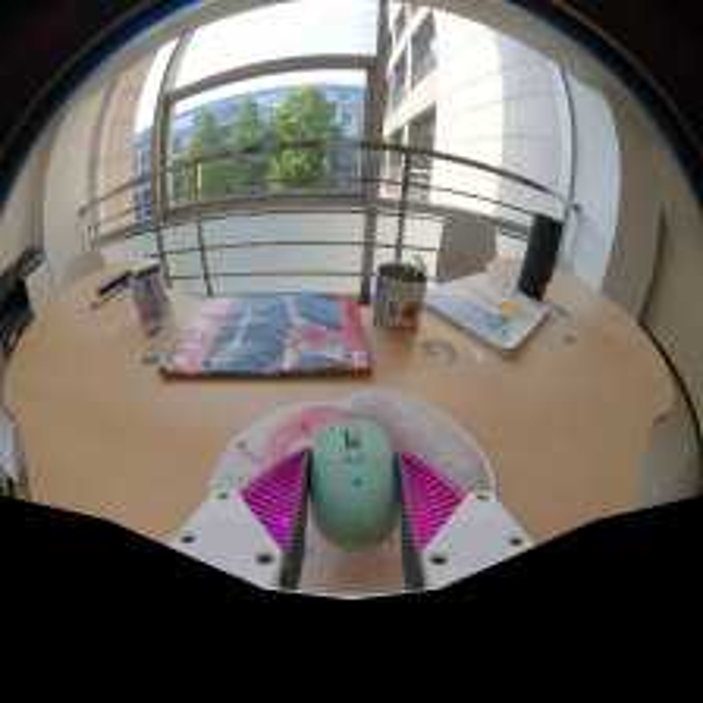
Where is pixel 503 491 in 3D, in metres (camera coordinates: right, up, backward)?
(0.144, -0.133, -0.205)

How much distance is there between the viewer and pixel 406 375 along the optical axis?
1.087 feet

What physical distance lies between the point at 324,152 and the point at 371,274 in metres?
0.87

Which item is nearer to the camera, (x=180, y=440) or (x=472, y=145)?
(x=180, y=440)

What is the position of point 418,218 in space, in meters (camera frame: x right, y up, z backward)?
(0.424, 0.840, -1.566)

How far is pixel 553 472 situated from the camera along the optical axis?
21.2cm

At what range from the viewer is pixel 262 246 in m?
1.65

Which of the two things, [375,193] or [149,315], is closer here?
[149,315]

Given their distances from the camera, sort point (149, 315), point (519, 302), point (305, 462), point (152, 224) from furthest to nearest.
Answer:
point (152, 224)
point (519, 302)
point (149, 315)
point (305, 462)

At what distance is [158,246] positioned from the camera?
5.091ft

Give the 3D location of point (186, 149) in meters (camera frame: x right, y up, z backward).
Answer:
(-1.110, 1.352, -1.173)

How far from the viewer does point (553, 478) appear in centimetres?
20.7

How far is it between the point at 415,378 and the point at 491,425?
10.8cm

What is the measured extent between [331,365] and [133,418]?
0.851ft

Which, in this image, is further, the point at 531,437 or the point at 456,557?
the point at 531,437

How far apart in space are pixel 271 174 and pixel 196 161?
546mm

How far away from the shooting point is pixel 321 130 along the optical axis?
1.21 metres

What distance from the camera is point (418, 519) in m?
0.09

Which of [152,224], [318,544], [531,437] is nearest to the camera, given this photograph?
[318,544]

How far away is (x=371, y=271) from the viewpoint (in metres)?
1.77

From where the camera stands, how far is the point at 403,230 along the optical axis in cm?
155.6

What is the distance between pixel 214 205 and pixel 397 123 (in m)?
1.27

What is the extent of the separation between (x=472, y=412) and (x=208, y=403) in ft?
0.98
